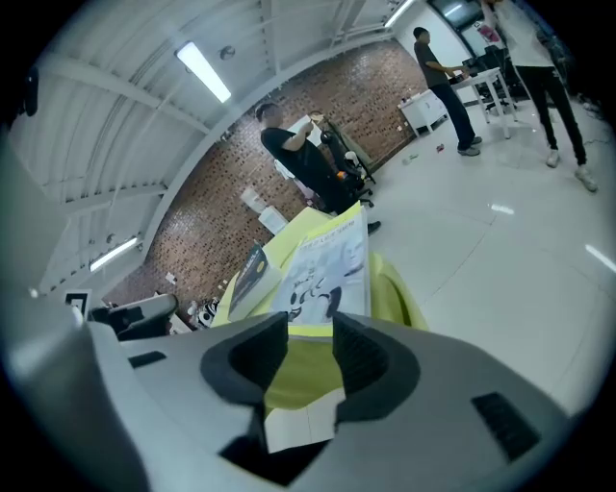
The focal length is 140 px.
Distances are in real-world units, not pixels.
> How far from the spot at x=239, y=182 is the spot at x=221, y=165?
46 centimeters.
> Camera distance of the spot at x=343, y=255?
22 centimeters.
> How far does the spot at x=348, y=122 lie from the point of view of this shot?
216 centimeters.
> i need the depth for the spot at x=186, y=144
192 centimeters.
